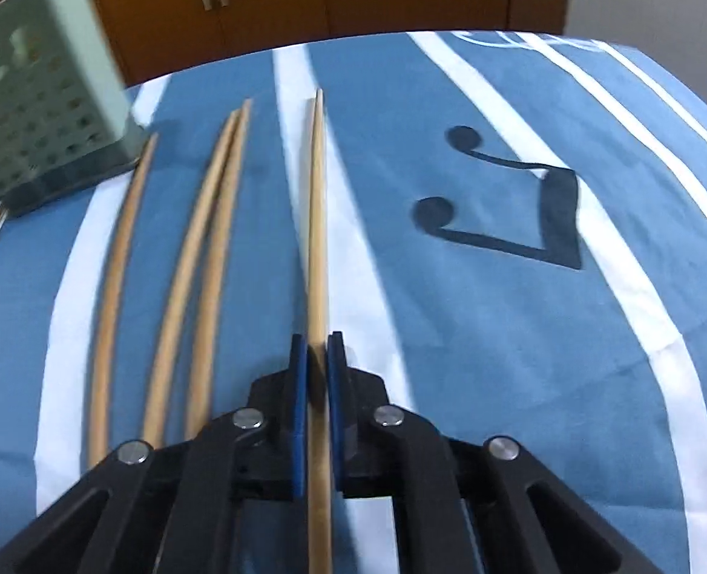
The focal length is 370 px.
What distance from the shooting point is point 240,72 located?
0.866ft

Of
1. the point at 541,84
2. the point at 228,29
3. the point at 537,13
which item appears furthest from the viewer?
the point at 537,13

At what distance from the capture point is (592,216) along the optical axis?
16.3 cm

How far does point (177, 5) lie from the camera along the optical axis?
0.86m

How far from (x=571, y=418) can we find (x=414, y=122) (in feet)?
0.60

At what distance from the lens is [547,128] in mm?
207

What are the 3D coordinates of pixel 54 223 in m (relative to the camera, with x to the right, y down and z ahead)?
(-0.192, -0.037, 0.181)

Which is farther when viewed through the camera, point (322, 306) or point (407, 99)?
point (407, 99)

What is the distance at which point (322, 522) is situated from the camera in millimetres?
98

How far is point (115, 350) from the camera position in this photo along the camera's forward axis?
134mm

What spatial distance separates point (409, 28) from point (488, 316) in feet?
4.77

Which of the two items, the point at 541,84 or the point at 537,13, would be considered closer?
the point at 541,84

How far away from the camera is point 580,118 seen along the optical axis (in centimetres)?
21.5

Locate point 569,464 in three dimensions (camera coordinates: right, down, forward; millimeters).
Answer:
(77, 63, 104)

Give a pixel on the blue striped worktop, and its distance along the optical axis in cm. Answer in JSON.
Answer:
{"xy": [500, 345], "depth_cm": 13.1}

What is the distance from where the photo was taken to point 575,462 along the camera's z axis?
104 millimetres

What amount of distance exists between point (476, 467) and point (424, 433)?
1.4 centimetres

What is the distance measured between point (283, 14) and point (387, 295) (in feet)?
4.28
